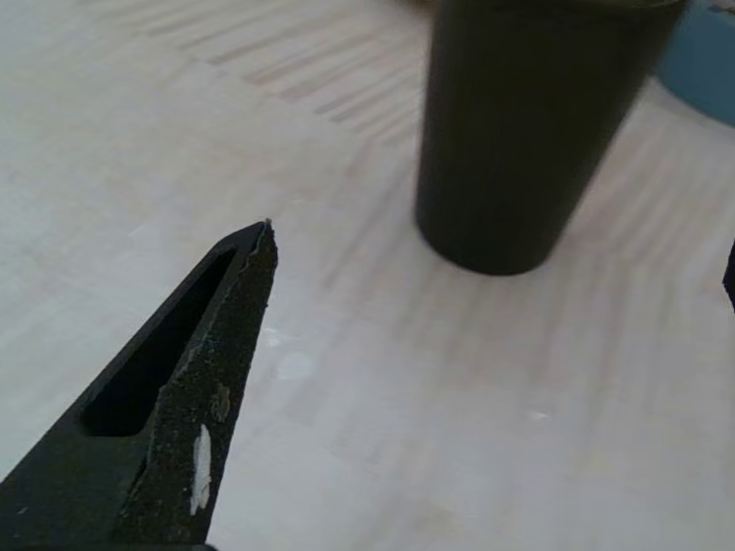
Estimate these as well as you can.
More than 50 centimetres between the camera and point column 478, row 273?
no
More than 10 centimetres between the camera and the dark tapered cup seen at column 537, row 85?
yes
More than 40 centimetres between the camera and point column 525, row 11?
no
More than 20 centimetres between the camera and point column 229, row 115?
yes
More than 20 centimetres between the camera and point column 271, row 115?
yes
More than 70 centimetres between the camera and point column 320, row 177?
no
